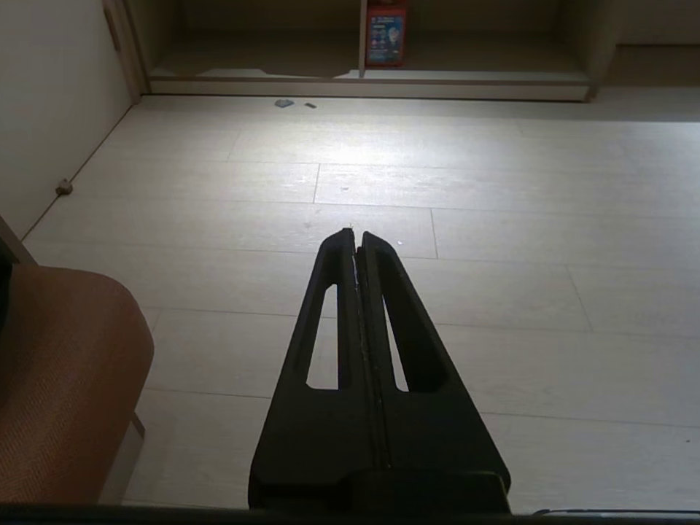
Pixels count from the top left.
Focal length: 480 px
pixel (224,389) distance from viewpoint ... 87.0 cm
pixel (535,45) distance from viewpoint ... 189.0 cm
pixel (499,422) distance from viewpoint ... 83.7 cm
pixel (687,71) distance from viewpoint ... 190.7 cm
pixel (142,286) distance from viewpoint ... 104.6 cm
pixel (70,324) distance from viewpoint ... 43.7 cm
